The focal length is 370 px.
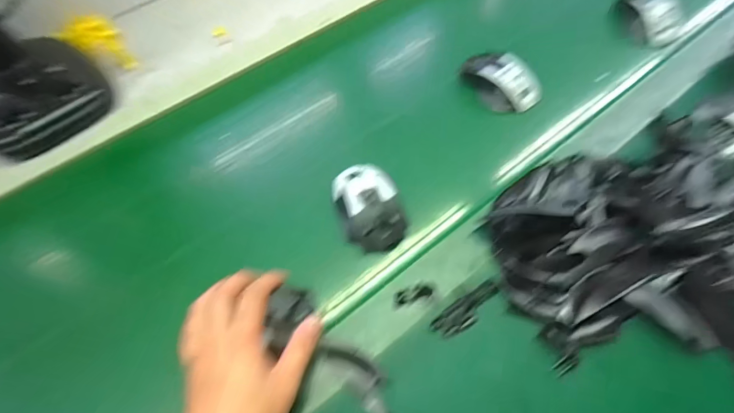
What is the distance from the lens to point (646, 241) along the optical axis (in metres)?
0.37

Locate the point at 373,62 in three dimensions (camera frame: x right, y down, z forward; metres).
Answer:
(0.011, -0.266, 0.691)

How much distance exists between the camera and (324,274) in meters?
0.65

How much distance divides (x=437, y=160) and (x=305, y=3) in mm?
390

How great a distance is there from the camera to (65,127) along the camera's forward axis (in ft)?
1.68

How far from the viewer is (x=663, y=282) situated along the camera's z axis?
373mm

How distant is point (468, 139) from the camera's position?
2.682 feet

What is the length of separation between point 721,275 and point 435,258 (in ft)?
0.98

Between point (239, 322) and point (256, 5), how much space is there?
21.47 inches

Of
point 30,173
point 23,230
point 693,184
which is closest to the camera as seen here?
point 693,184

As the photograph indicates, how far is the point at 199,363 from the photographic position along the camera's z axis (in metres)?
0.33

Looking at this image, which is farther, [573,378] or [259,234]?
[259,234]

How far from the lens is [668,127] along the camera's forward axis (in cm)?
46.4

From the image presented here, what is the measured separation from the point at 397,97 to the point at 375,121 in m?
0.07

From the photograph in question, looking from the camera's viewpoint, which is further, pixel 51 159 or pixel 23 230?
pixel 23 230

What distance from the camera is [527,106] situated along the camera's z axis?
1.655 feet

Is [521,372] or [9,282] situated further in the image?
[9,282]

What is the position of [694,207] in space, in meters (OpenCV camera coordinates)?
(0.346, 0.001, 0.392)

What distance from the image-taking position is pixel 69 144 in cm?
52.0

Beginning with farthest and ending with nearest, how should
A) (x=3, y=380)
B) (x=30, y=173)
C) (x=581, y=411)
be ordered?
(x=3, y=380) → (x=30, y=173) → (x=581, y=411)

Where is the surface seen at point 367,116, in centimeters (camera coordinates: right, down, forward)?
(0.1, -17.1, 70.8)

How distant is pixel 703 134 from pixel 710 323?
9.95 inches

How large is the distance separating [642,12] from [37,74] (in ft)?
2.81
